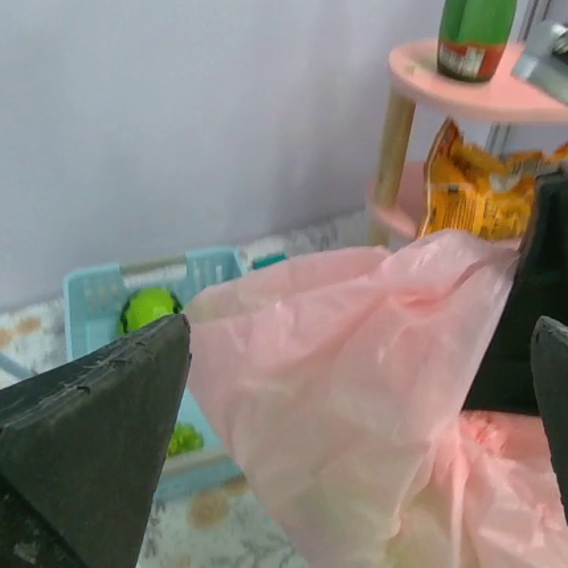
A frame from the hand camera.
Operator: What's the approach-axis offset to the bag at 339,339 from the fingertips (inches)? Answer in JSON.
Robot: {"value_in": 1.8}
